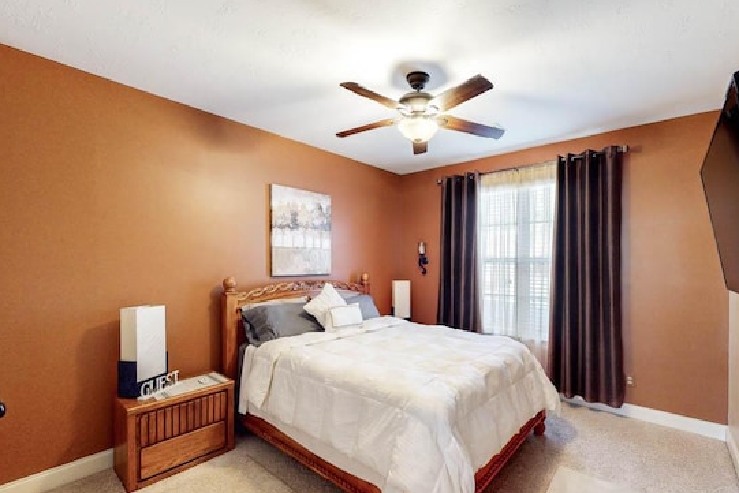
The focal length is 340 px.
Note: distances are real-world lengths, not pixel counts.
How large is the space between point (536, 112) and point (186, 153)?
2.93m

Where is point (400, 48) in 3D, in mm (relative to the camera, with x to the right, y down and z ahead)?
(199, -1172, 2104)

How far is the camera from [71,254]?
2405 millimetres

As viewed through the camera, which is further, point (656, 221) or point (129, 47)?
point (656, 221)

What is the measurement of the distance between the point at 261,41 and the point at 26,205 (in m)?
1.76

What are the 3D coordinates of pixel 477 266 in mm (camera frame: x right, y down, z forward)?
(1307, 255, 4016)

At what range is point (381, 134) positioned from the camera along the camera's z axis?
11.5 feet

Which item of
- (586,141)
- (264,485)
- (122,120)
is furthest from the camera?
(586,141)

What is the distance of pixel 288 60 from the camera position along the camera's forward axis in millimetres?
2295

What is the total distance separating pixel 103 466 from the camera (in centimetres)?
243

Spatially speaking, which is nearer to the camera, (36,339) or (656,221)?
(36,339)

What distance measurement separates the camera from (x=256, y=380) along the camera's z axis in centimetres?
263

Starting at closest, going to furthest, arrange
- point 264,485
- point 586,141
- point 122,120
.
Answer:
1. point 264,485
2. point 122,120
3. point 586,141

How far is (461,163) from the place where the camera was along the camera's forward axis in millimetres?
4315

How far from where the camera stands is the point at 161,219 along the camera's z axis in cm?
280

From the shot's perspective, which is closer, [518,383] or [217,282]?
[518,383]

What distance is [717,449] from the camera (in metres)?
2.35

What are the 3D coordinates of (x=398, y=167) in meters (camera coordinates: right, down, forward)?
(0.41, -1.05, 4.67)

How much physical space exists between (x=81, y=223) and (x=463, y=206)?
352 cm

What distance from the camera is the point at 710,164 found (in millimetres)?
1512

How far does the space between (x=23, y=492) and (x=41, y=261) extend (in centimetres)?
140

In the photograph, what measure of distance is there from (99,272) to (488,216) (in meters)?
3.65

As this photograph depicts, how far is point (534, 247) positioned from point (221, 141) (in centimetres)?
326
